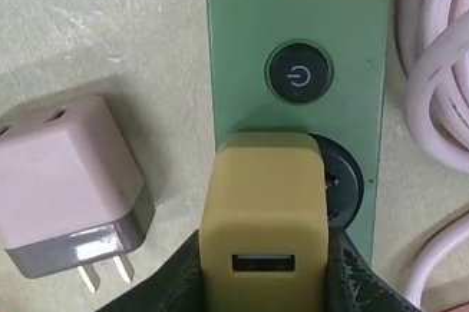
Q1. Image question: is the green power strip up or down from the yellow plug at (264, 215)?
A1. up

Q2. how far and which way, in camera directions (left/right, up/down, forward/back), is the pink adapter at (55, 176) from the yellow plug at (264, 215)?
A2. 6.2 cm to the left, 0.5 cm up, 4.5 cm forward

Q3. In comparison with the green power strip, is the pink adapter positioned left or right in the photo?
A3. left

